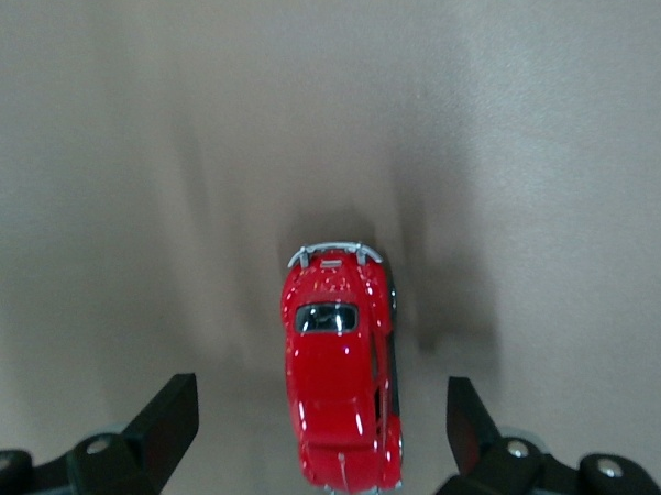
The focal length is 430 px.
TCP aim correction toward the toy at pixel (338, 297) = right: 0.5 centimeters and up: 3.8 centimeters
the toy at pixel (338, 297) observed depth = 15.2 centimeters
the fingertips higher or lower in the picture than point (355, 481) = higher
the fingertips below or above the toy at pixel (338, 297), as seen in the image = below
